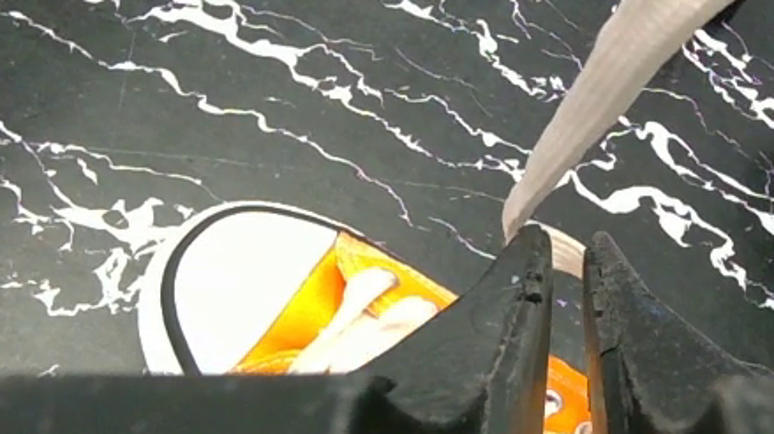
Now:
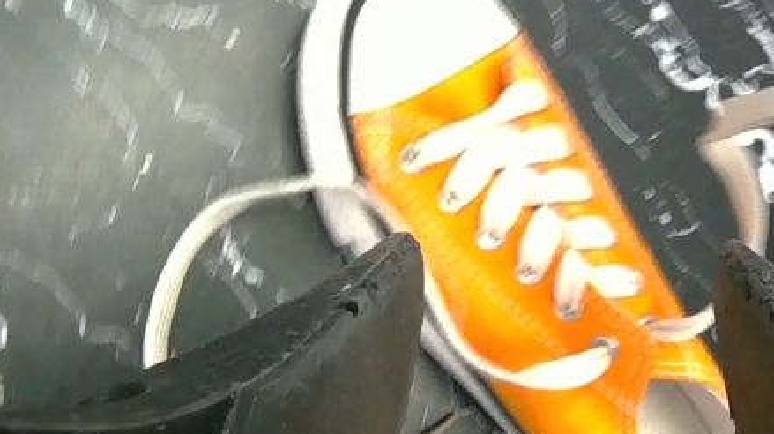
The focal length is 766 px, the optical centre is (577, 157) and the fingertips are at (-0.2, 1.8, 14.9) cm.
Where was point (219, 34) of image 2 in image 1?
[66, 372]
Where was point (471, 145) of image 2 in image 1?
[334, 354]
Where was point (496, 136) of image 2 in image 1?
[355, 333]
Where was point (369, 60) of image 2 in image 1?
[202, 327]
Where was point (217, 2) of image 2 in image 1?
[52, 346]
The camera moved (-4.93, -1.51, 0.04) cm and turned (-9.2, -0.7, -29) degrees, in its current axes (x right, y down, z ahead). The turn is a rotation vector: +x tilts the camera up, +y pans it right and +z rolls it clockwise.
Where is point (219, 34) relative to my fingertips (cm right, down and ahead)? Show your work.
In image 1: (66, 372)
Lens distortion: small
Without the rotation = (66, 372) rotated by (9.2, 0.7, 29) degrees = (72, -18)
Parallax in x = 72 − 219 = -147 px
Pixels from centre = 72 − 577 = -505 px
Depth = (focal length × move right − pixels from centre × move ahead) ÷ parallax = (766 × (-4.93) − (-505) × 0.04) ÷ (-147) = (-3776.38 − (-20.2)) ÷ (-147) = -3756.18 ÷ (-147) = 25.6 cm
Right of the camera = (x − centre x) × depth ÷ focal length = (219 − 577) × 25.6 ÷ 766 = -12.0 cm
Down from the camera = (y − centre y) × depth ÷ focal length = (34 − 157) × 25.6 ÷ 766 = -4.1 cm
From the fingertips = (right, down, depth) − fingertips = (-12.0, -4.1, 25.6) − (-0.2, 1.8, 14.9) = (-11.8, -5.9, 10.7) cm
Between the fingers? no
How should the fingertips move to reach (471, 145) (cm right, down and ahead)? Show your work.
In image 1: (334, 354)
Lens distortion: small
Without the rotation = (334, 354) rotated by (9.2, 0.7, 29) degrees = (314, 96)
Parallax in x = 314 − 471 = -157 px
Pixels from centre = 314 − 577 = -263 px
Depth = (focal length × move right − pixels from centre × move ahead) ÷ parallax = (766 × (-4.93) − (-263) × 0.04) ÷ (-157) = (-3776.38 − (-10.52)) ÷ (-157) = -3765.86 ÷ (-157) = 24.0 cm
Right of the camera = (x − centre x) × depth ÷ focal length = (471 − 577) × 24.0 ÷ 766 = -3.3 cm
Down from the camera = (y − centre y) × depth ÷ focal length = (145 − 157) × 24.0 ÷ 766 = -0.4 cm
From the fingertips = (right, down, depth) − fingertips = (-3.3, -0.4, 24.0) − (-0.2, 1.8, 14.9) = (-3.1, -2.2, 9.1) cm
Between the fingers? no
